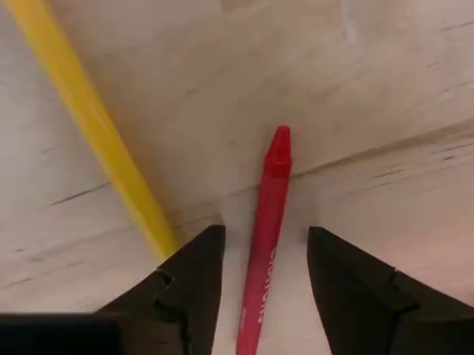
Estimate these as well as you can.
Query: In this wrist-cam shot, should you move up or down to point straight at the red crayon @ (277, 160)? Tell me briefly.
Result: Up, in the camera frame.
